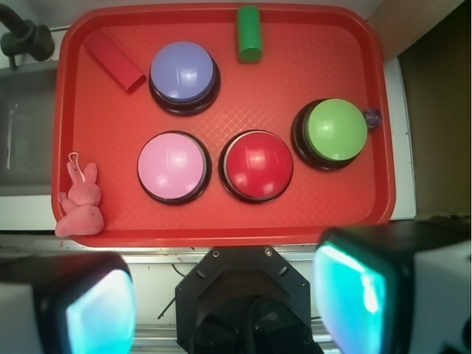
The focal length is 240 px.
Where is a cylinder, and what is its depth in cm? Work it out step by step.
Pixel: (250, 33)
Edges: (237, 35), (261, 34)
Apparent size = √((261 - 237)² + (35 - 34)²) = 24 px
Real size ≈ 2.9 cm
Distance from the camera = focal length × real size / apparent size = 240 × 2.9 / 24 = 29.0 cm
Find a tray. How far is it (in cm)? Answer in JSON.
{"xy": [222, 229], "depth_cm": 29.8}
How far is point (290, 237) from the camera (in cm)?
28.7
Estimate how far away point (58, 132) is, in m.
0.292
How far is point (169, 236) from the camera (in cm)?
28.7
